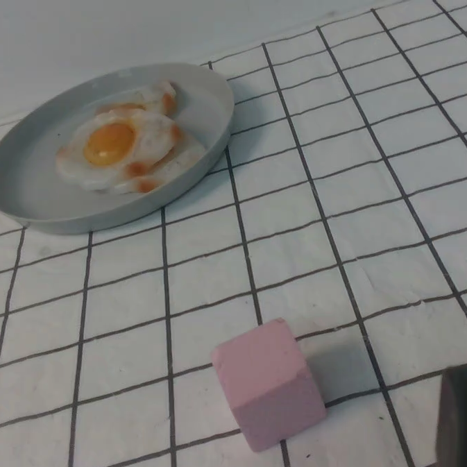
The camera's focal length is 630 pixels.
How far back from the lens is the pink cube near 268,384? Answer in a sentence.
The pink cube near 268,384 lies at roughly 24.5cm from the camera.

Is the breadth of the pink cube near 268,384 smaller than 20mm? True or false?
false

